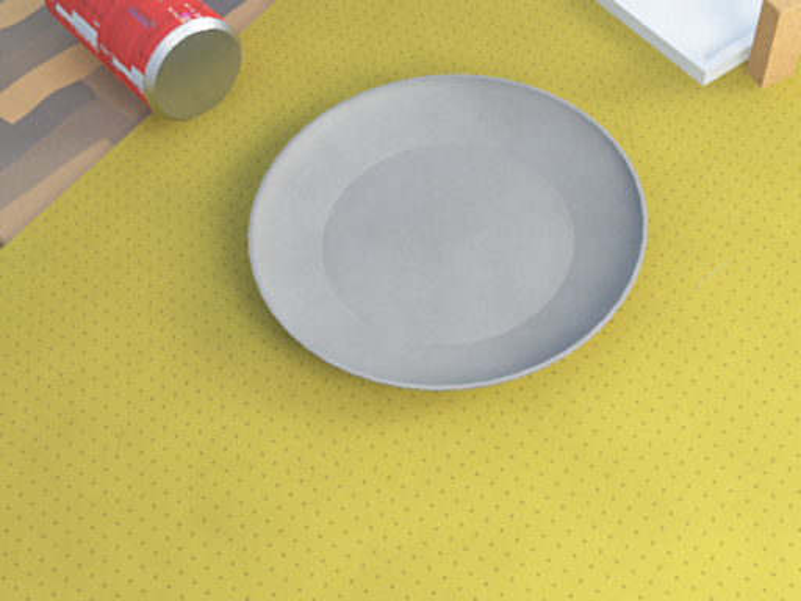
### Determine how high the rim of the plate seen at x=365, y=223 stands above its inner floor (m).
0.018

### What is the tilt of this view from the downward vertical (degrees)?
35

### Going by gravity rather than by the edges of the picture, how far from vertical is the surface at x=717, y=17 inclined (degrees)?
90

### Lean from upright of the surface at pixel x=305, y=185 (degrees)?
69

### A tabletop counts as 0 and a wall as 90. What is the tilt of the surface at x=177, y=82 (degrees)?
90

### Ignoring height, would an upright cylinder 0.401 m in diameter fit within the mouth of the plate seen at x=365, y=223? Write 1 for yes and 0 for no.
0

